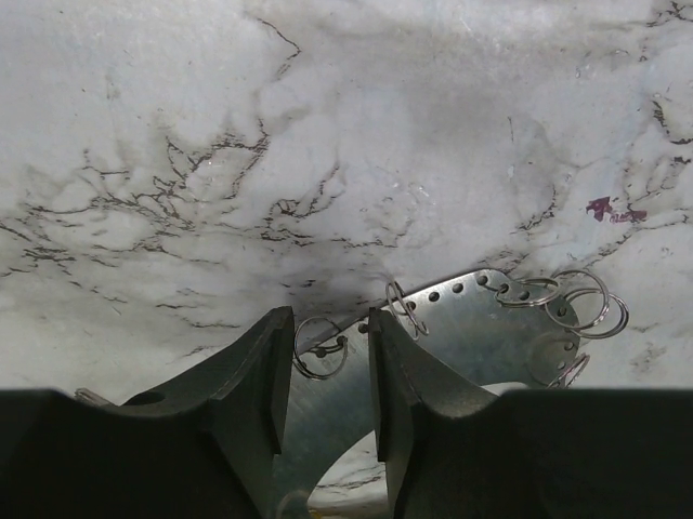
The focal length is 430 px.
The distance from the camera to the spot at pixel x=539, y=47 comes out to 129 mm.
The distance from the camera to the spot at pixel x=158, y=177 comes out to 133 mm.
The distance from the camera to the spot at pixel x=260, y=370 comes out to 99 mm.
